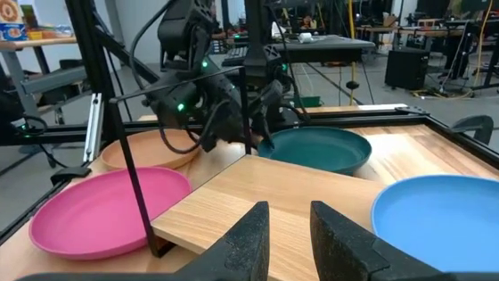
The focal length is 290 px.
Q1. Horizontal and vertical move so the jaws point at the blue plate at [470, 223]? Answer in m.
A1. 0.205 metres to the right; 0.112 metres down

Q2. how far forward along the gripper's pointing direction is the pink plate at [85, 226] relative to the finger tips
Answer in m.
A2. 0.228 metres

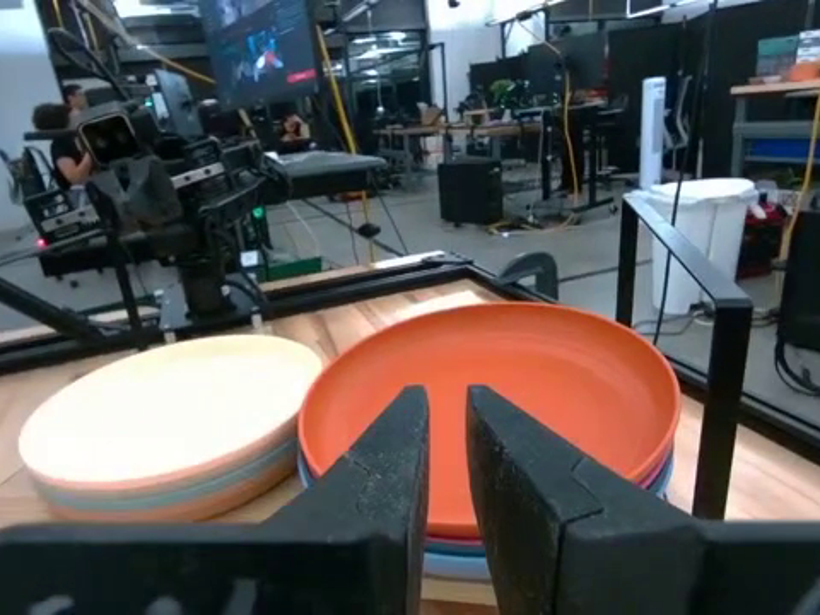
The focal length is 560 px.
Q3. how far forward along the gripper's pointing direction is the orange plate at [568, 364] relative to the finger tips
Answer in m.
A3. 0.226 metres

